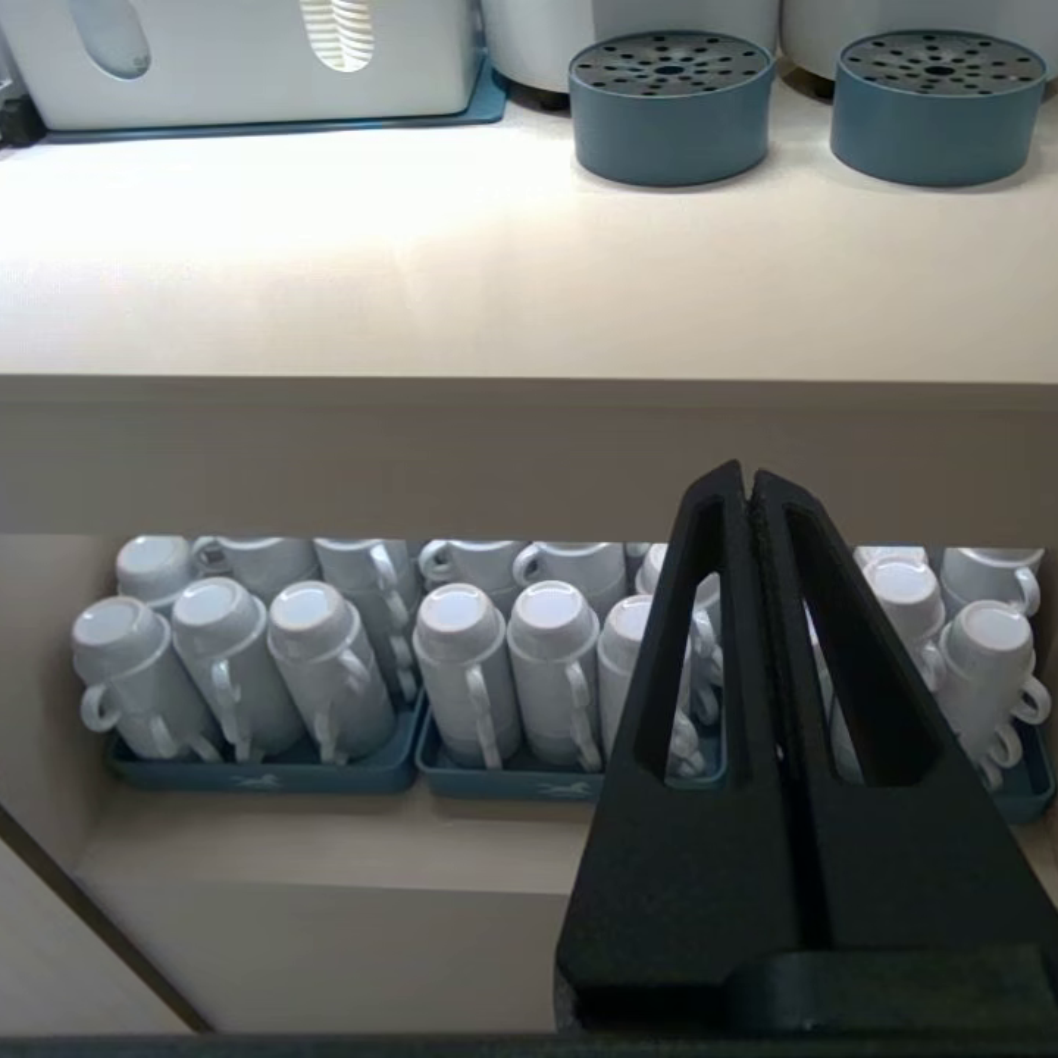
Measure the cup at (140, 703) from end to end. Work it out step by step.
True size: about 14.4 cm
Edges: (93, 604), (167, 759)
Size in the image = sqrt((167 - 93)^2 + (759 - 604)^2) = 172 px
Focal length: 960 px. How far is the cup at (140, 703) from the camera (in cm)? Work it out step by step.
Distance from the camera = focal length * true size / size in the image = 960 * 14.4 / 172 = 80.4 cm
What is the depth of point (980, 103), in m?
0.521
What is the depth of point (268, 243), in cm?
51.0
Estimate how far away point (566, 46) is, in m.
0.610
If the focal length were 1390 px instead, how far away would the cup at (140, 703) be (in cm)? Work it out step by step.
Distance from the camera = focal length * true size / size in the image = 1390 * 14.4 / 172 = 116.4 cm
